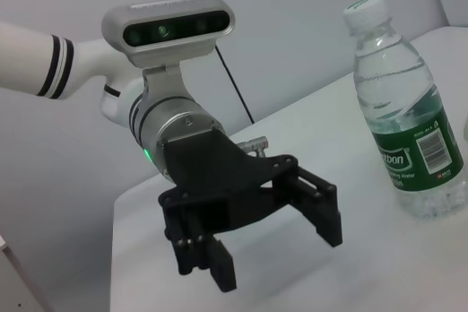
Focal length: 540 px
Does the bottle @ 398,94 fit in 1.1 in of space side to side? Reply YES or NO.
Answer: NO
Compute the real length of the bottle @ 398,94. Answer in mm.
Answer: ~179 mm
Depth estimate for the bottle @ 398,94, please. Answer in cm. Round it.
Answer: ~40 cm
